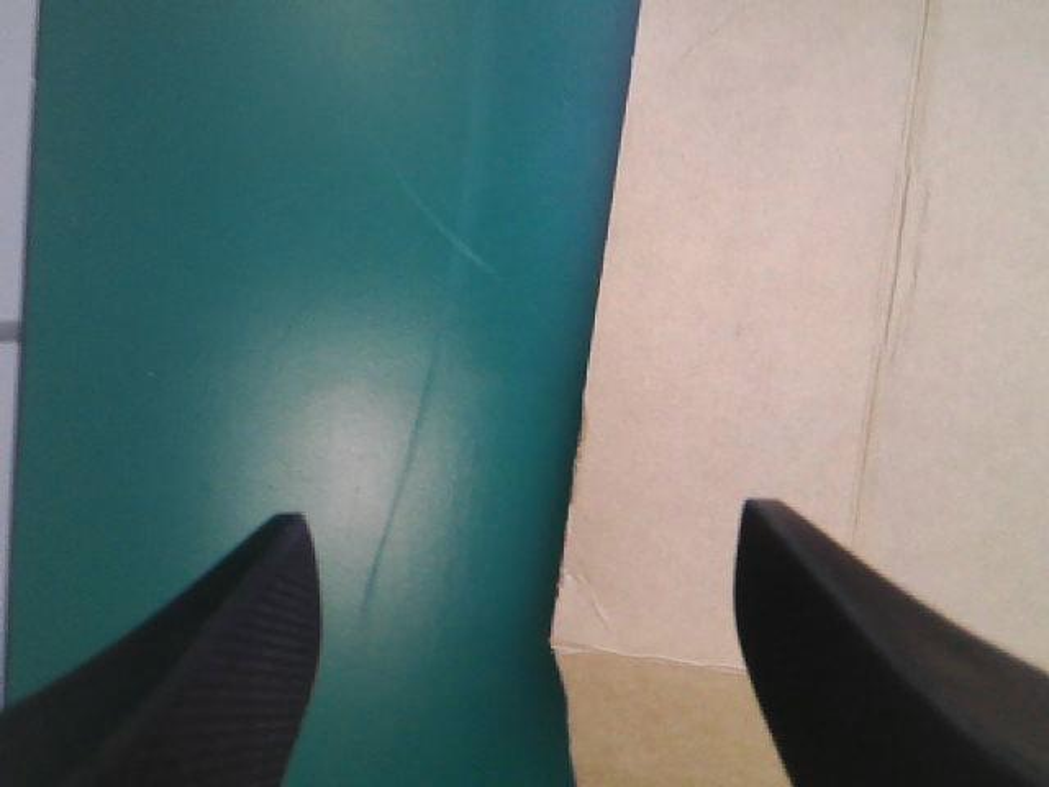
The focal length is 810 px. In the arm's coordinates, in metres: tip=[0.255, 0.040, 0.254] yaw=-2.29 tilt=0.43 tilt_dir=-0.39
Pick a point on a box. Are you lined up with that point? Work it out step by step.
Box: at (754, 328)
Where the gripper would land: (594, 455)
Error right in the image ≈ 0.058 m
Error up in the image ≈ 0.044 m
Image right, in the arm's axes = (cos(yaw), sin(yaw)) = (cos(-2.29), sin(-2.29)) = (-0.659, -0.752)
Image up, in the arm's axes = (-sin(yaw), cos(yaw)) = (0.752, -0.659)
Move = error right × image right + error up × image up = 0.058 × (-0.659, -0.752) + 0.044 × (0.752, -0.659) = (-0.005, -0.073) m
New position = tip + move = (0.255, 0.040) + (-0.005, -0.073) = (0.250, -0.033) m
Distance to move = √((-0.005)² + (-0.073)²) = 0.073 m
Lined up (within 0.02 m)? 0.073 ≥ 0.02, so no
